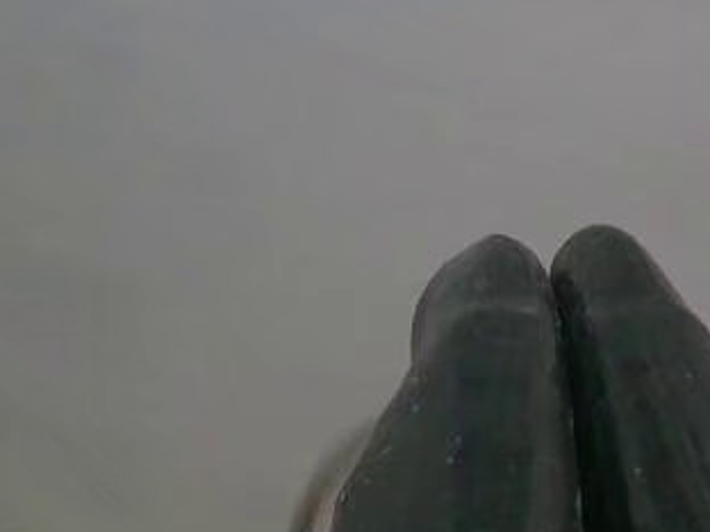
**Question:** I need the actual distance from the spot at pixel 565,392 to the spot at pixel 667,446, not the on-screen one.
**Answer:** 0.4 inches

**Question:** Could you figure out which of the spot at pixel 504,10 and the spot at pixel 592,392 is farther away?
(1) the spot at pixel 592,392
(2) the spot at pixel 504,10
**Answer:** (2) the spot at pixel 504,10

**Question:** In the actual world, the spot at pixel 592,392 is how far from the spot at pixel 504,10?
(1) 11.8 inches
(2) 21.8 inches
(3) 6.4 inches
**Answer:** (2) 21.8 inches

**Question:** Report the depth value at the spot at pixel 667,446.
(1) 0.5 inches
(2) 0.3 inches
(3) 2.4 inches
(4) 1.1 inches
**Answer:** (3) 2.4 inches

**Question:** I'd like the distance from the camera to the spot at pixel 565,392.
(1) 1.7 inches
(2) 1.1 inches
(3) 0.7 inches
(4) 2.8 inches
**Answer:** (4) 2.8 inches

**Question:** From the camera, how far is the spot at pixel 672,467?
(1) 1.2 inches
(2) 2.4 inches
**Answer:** (2) 2.4 inches

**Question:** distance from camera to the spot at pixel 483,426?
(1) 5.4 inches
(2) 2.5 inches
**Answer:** (2) 2.5 inches

